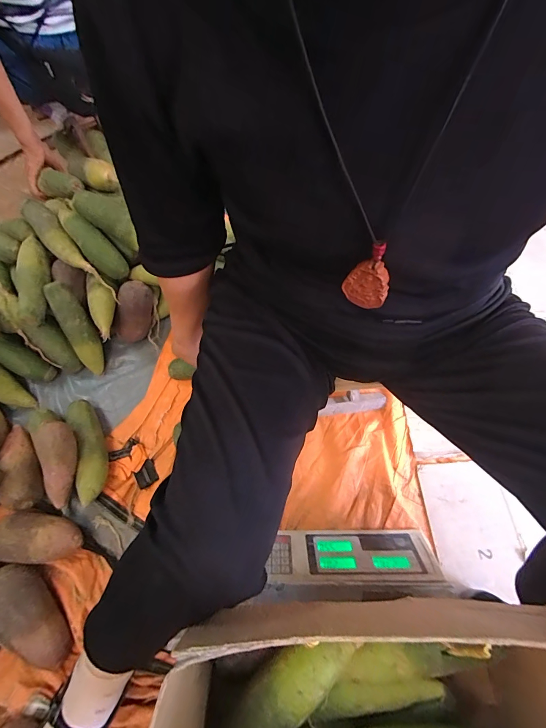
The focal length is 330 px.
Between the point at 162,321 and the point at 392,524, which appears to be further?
the point at 162,321

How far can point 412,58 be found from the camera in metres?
0.141

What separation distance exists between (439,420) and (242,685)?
1.189 ft

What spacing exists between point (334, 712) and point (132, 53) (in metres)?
0.595

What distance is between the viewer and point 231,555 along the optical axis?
25.5cm

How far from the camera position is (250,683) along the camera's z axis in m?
0.339

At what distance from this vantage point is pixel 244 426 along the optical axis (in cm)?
29.8

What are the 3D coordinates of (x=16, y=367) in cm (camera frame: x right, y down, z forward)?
(-52.9, 0.8, 68.4)

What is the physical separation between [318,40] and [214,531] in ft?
0.977

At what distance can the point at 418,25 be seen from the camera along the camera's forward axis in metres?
0.133

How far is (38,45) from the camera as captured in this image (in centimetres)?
70.9

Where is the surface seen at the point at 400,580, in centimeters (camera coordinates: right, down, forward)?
(18.9, 32.1, 49.5)

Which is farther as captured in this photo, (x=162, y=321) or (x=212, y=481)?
(x=162, y=321)

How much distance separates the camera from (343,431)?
2.230 feet

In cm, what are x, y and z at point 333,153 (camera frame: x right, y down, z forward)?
(3.3, -11.4, 18.0)

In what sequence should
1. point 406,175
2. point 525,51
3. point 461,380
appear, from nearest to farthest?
point 525,51 < point 406,175 < point 461,380

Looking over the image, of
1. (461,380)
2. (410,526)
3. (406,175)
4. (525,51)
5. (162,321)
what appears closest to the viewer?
(525,51)

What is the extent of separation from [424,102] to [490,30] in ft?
0.098

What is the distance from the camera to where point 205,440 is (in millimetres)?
287

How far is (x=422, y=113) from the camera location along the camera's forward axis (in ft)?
0.514

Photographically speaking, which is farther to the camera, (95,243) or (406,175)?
(95,243)

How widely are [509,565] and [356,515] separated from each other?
0.267 meters

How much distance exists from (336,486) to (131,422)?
0.427m
